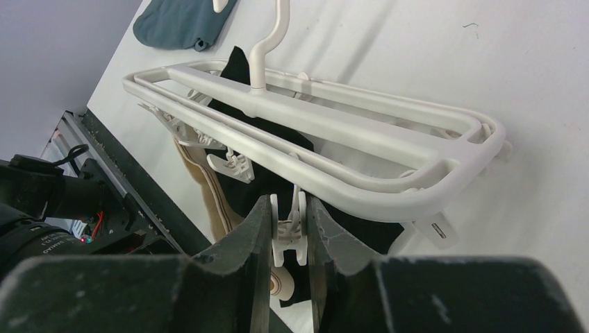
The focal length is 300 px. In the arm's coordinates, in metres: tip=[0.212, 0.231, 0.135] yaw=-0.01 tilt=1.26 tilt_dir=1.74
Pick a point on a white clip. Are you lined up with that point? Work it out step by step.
White clip: pixel (236, 168)
Where the gripper would land if it went straight down: (366, 228)
Offset right in the image: about -0.079 m
Offset up in the image: about 0.045 m
Image right, in the arm's axes = (cos(yaw), sin(yaw)) = (cos(-0.01), sin(-0.01)) = (1.000, -0.010)
Image up, in the arm's axes = (-sin(yaw), cos(yaw)) = (0.010, 1.000)
Move = offset right * image right + offset up * image up = -0.079 * (1.000, -0.010) + 0.045 * (0.010, 1.000) = (-0.079, 0.046) m
Goal = tip + move = (0.212, 0.231) + (-0.079, 0.046) = (0.133, 0.277) m
Length of the move = sqrt((-0.079)^2 + 0.046^2) = 0.091 m
Lined up (within 0.02 m)? 0.091 >= 0.02, so no
